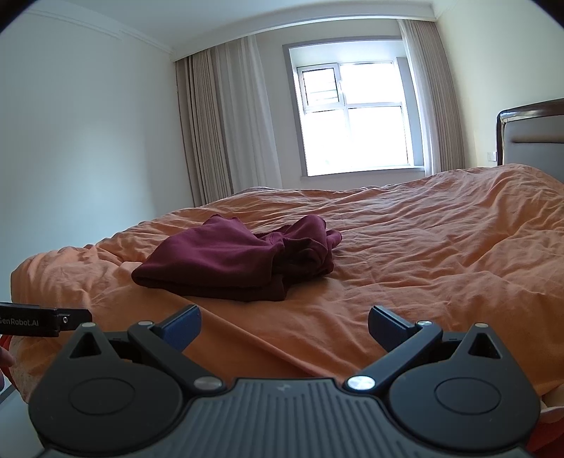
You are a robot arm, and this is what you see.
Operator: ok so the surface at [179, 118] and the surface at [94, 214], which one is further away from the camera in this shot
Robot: the surface at [179, 118]
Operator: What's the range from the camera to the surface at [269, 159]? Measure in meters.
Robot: roughly 2.89 m
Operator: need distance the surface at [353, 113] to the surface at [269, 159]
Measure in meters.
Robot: roughly 1.21 m
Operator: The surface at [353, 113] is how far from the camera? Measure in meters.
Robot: roughly 2.88 m
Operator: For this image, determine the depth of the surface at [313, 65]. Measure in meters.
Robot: roughly 2.83 m
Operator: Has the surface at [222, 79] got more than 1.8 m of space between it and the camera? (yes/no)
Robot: yes
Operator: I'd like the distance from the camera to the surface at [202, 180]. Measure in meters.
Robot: roughly 3.10 m
